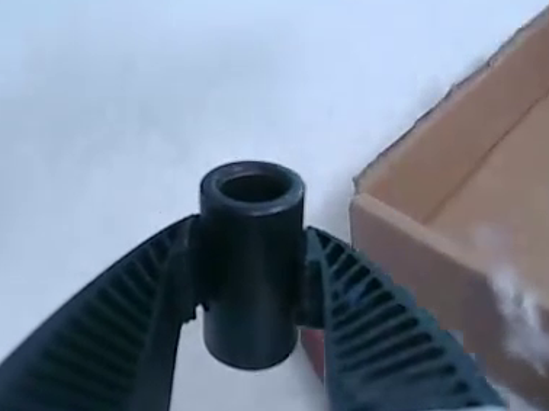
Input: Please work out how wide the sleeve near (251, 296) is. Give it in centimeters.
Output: 1.9 centimetres
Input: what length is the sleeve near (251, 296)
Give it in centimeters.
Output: 4.0 centimetres
